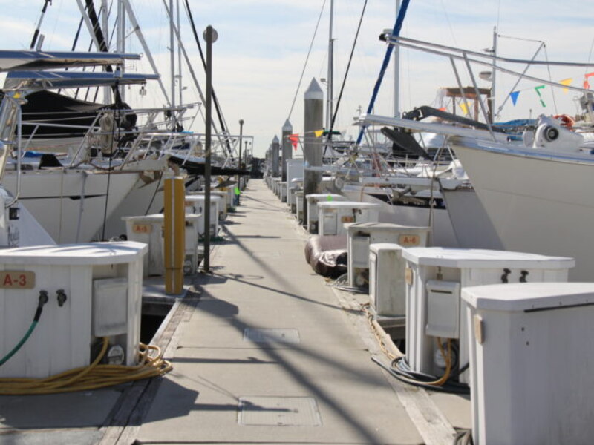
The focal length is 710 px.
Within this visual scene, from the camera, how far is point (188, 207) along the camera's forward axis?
1473cm

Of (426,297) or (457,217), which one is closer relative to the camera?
(426,297)

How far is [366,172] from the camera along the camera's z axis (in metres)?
19.5

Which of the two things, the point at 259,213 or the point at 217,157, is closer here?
the point at 259,213

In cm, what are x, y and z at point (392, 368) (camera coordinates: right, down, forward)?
(78, 119, 581)

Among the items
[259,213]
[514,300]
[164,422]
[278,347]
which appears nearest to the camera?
[514,300]

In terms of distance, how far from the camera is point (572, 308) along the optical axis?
3.85 metres

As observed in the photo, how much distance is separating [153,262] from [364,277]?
3.00 m

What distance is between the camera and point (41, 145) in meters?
16.9

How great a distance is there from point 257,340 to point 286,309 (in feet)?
5.25

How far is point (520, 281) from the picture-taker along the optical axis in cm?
525

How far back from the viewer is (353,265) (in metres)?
9.66

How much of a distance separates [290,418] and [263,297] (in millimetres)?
4439

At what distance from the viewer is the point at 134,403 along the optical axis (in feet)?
16.1

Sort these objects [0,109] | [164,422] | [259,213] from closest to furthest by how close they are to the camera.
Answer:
[164,422], [0,109], [259,213]

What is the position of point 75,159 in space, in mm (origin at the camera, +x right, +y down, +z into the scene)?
(-4326, -1225, 13953)

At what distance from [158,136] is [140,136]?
5.92 feet

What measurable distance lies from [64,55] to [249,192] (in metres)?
36.6

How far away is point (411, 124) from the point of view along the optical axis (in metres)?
11.1

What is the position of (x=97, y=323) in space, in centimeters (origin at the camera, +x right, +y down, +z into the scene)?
(-146, 74, 525)

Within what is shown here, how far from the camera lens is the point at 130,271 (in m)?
5.40

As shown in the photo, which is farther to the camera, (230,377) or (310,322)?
(310,322)

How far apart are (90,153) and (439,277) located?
1134 cm
